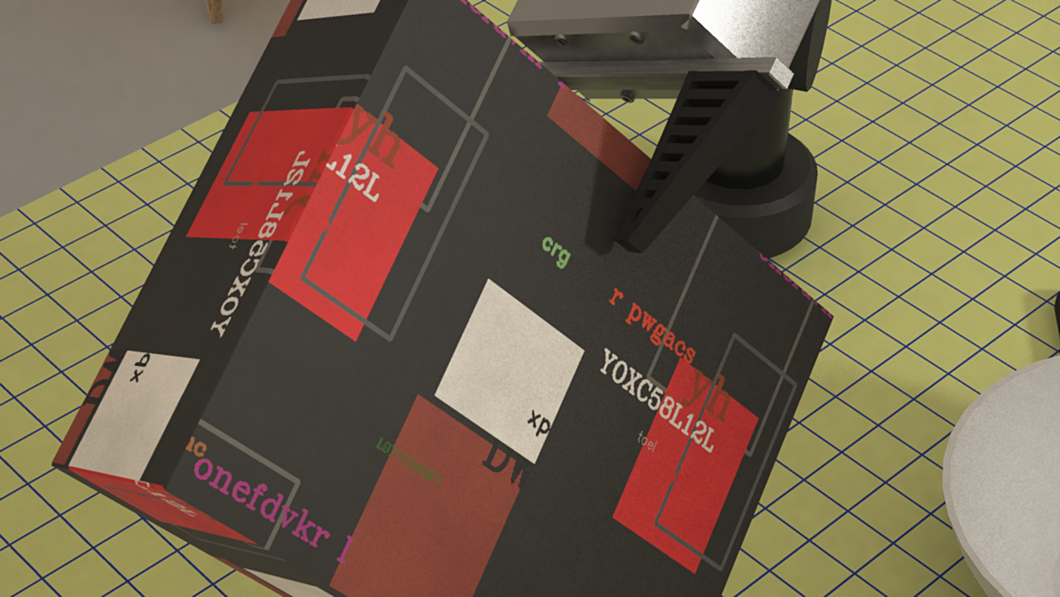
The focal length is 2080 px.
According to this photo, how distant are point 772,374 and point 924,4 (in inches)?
22.12

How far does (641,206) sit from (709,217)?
1.60 inches

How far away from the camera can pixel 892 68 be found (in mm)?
1114

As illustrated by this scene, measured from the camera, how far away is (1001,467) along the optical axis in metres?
0.85

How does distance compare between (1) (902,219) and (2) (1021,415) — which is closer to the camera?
(2) (1021,415)

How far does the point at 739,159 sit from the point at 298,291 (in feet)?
1.52

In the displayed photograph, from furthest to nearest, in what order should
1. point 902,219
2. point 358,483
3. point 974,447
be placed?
point 902,219
point 974,447
point 358,483

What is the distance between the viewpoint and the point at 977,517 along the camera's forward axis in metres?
0.83

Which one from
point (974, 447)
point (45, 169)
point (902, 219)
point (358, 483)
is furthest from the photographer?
point (45, 169)

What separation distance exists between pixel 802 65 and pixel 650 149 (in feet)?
0.52

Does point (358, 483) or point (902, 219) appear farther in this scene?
point (902, 219)

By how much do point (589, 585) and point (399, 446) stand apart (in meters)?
0.08

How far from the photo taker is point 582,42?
0.64 m

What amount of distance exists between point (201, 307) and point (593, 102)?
0.57m

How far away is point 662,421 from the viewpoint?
62.1 cm

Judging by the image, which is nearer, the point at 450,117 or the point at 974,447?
the point at 450,117

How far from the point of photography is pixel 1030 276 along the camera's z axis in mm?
986

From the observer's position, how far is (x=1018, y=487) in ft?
2.81

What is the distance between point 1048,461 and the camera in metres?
0.86

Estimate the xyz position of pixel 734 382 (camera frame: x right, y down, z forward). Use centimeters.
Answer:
(6.3, 2.6, 64.1)

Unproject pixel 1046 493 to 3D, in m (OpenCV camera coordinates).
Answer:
(0.214, 0.081, 0.862)

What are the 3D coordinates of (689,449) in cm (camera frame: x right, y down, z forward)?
(4.8, 4.6, 62.9)

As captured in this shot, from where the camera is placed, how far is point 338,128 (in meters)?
0.54
